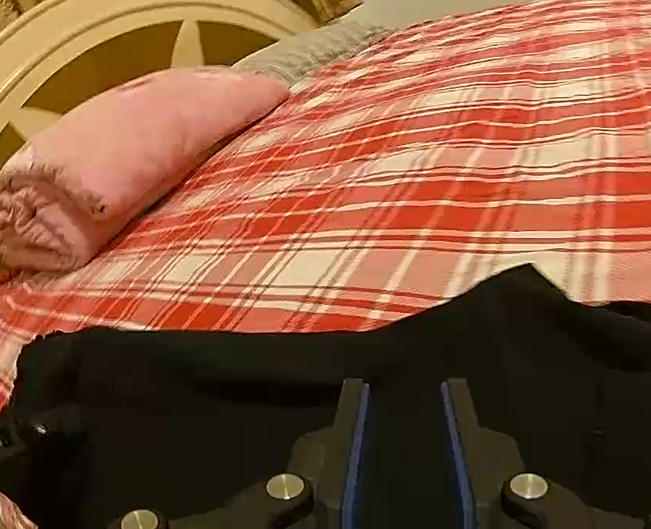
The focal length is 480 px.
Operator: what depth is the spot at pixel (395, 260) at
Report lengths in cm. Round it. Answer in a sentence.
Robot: From the viewpoint of this photo, the spot at pixel (395, 260) is 32 centimetres away.
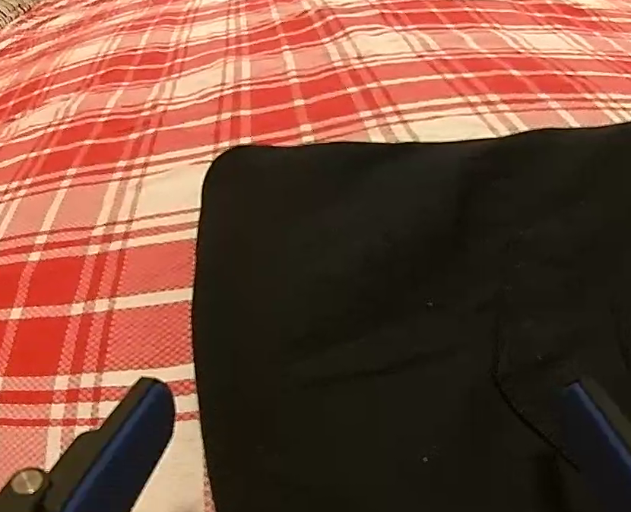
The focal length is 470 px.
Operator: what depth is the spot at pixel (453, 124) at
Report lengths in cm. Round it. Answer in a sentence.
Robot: From the viewpoint of this photo, the spot at pixel (453, 124) is 27 centimetres away.
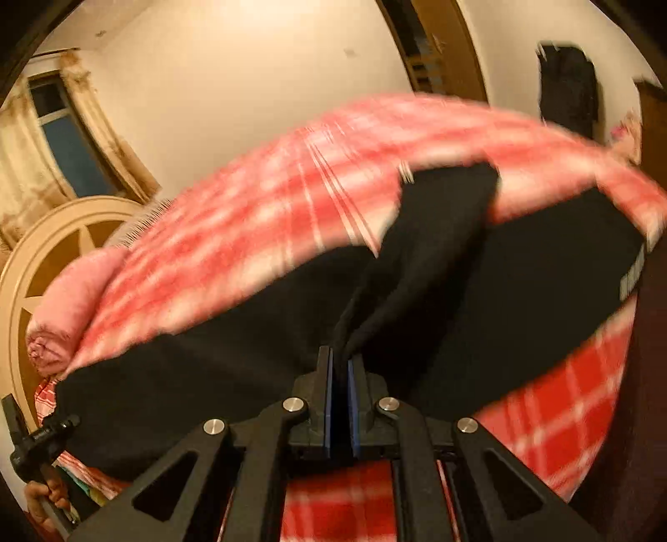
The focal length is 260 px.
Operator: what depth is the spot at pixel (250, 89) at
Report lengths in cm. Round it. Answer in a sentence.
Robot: From the viewpoint of this photo, the spot at pixel (250, 89) is 154 centimetres away.
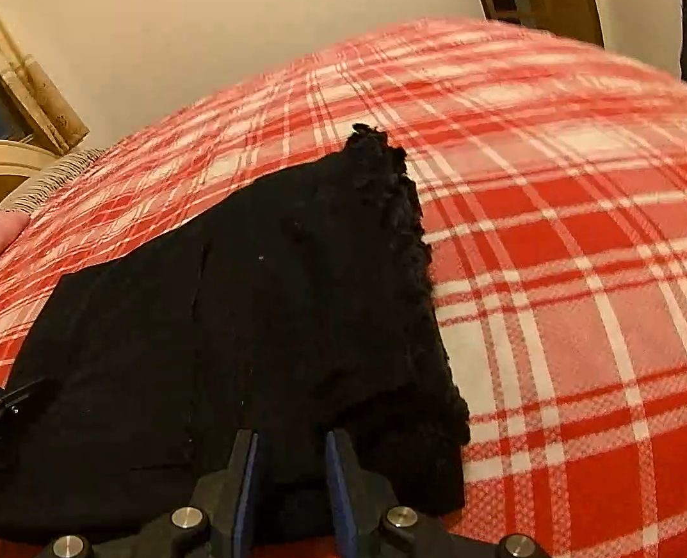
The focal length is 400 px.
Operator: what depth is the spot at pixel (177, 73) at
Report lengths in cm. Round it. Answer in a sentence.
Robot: From the viewpoint of this photo, the spot at pixel (177, 73) is 176 centimetres away.
